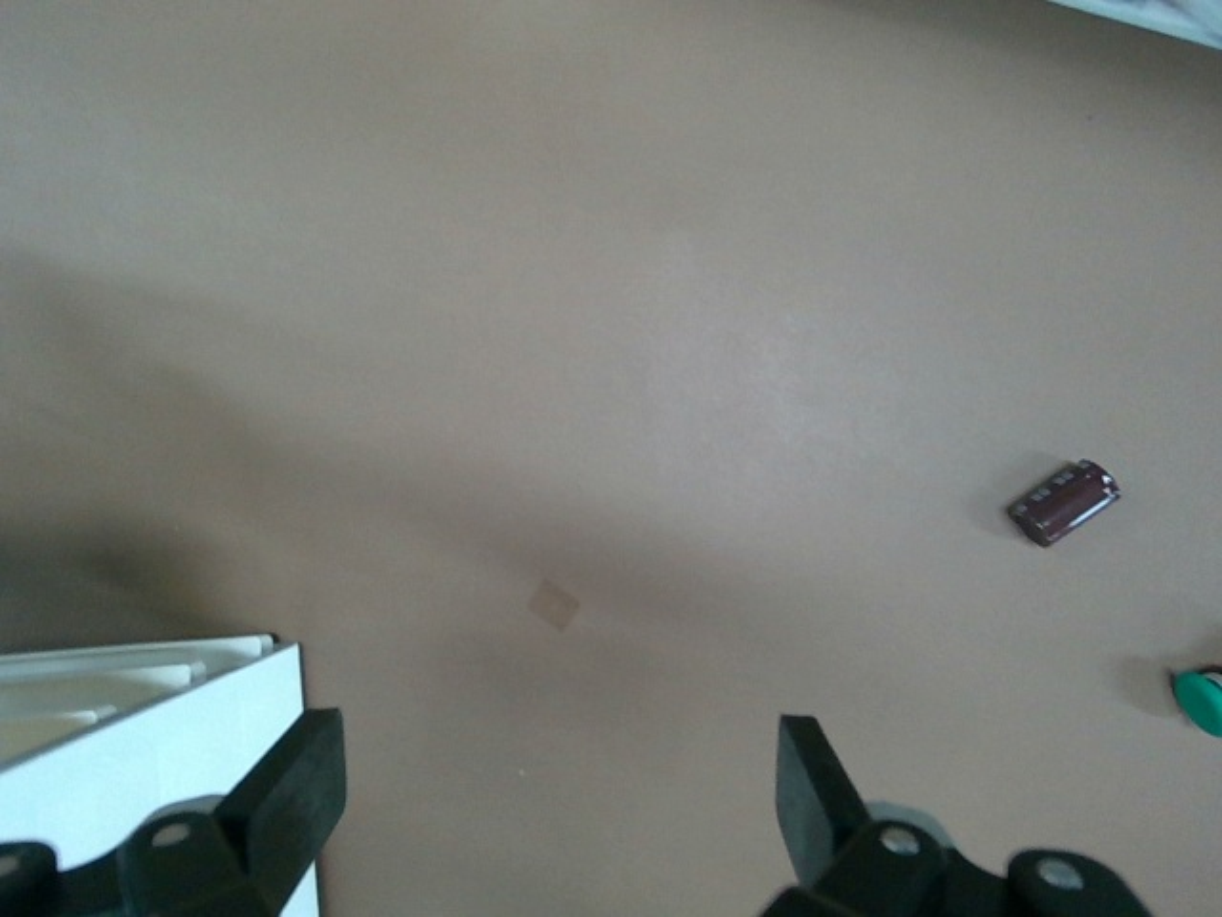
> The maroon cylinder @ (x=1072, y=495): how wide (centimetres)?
3.2 cm.
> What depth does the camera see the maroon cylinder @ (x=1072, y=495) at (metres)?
0.430 m.
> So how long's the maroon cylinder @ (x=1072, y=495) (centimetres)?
5.7 cm.
